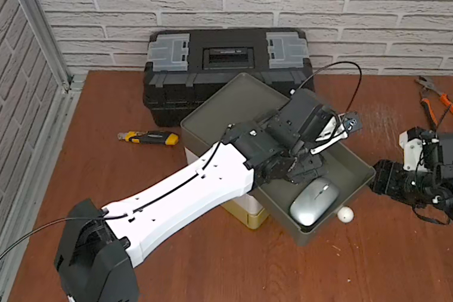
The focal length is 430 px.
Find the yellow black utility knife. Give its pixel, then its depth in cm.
(134, 136), 108.5 cm
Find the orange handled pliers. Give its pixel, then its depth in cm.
(425, 89), 120.7 cm
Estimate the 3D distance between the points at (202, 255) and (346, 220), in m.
0.318
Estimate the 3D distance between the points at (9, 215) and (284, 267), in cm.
64.5
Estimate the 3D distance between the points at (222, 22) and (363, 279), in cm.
70.0
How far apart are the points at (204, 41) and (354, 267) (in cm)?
62.6
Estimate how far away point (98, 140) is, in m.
1.101
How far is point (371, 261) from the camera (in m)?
0.904
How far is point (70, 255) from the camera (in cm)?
47.8
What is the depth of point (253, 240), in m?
0.935
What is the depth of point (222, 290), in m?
0.864
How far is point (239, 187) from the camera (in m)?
0.541
